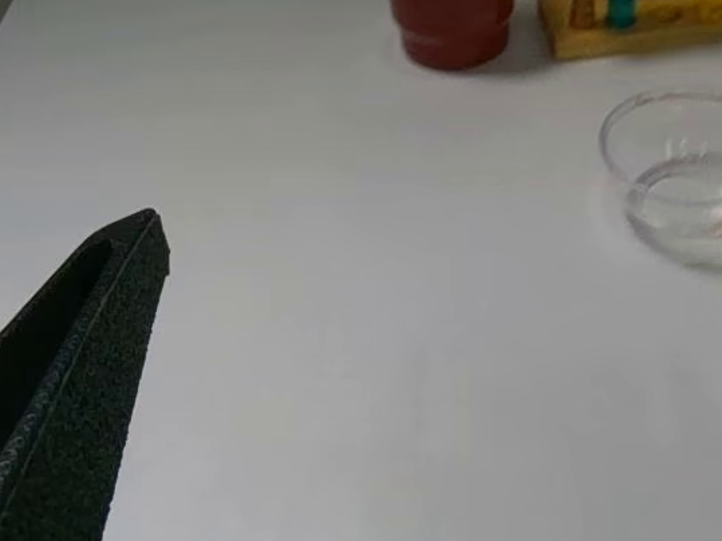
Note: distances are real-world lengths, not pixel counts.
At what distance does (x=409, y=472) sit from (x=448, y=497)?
19mm

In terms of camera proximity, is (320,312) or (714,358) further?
(320,312)

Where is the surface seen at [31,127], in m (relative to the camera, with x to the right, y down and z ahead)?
(-0.205, -0.090, 0.558)

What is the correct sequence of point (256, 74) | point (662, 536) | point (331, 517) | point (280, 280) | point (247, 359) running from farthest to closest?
point (256, 74)
point (280, 280)
point (247, 359)
point (331, 517)
point (662, 536)

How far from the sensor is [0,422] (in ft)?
0.29

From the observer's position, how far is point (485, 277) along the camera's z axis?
406 millimetres

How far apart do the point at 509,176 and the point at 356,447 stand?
0.18m

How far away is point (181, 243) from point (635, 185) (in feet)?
0.76

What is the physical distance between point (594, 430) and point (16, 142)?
39.6 cm

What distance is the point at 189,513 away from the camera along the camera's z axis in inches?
13.49

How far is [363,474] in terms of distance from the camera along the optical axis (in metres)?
0.34

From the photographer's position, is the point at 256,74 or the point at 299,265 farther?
the point at 256,74

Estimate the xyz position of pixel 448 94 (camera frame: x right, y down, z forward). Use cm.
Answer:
(5.3, -10.5, 51.4)

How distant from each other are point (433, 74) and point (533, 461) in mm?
281

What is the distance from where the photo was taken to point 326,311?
40.7 centimetres

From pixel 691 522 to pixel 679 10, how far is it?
343 mm

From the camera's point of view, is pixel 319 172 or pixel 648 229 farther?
pixel 319 172

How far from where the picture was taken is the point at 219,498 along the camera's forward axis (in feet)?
1.13

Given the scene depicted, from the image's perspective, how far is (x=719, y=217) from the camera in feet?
1.32

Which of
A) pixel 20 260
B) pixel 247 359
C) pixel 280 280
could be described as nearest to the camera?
pixel 247 359

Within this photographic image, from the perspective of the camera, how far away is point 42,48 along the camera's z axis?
24.83 inches

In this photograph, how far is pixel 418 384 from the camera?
1.205 ft

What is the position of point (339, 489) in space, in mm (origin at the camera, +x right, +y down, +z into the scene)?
(-7, 85, 339)
